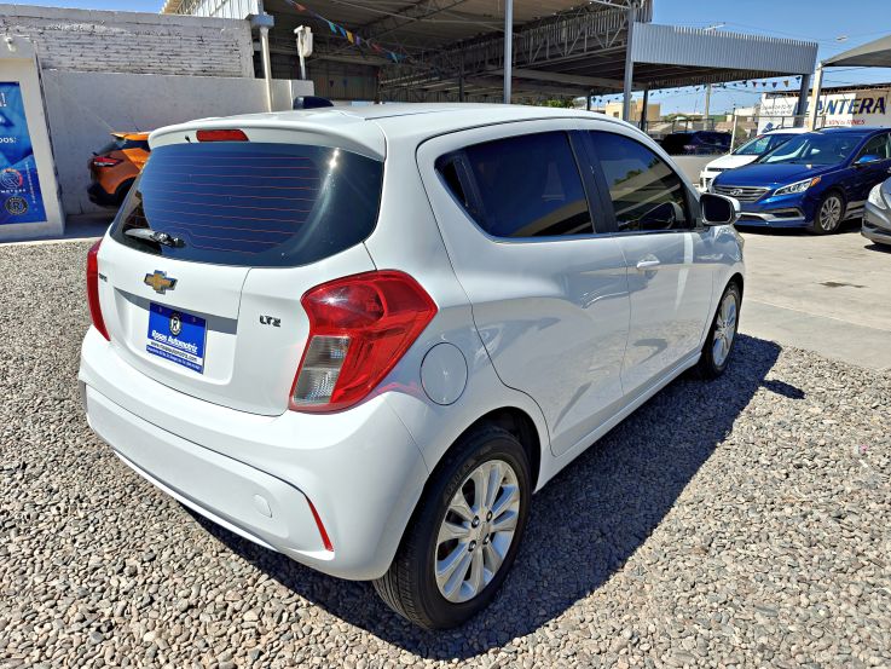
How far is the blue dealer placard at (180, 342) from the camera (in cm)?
168.8
